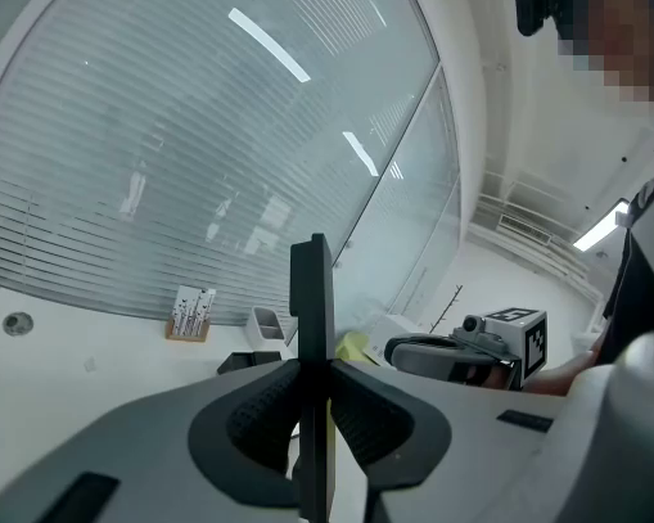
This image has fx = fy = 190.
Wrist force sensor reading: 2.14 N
- the depth at the spot at (x=312, y=301)? Use a full sentence.
- Seen from the camera, the spot at (x=312, y=301) lies at a depth of 10.8 centimeters.
- Depth of the spot at (x=393, y=177) from the viewer? Use a full sentence.
- From the viewpoint of this photo, the spot at (x=393, y=177) is 83.9 centimeters away.
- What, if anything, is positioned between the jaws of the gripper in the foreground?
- An upright, dark, flat object is positioned between the jaws of the gripper.
- Can you tell how far the spot at (x=469, y=372) is from the camera? Use a full sentence.
- The range from the camera to the spot at (x=469, y=372) is 14.2 centimeters.
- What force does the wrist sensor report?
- 2.14 N
- Compared with the spot at (x=409, y=238), is the spot at (x=208, y=357) farther from the camera? Yes or no?
- no
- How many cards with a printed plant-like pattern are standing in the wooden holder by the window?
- There is one such card in the wooden holder.
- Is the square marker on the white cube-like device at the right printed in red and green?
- No, the square marker on that device is printed in black and white.
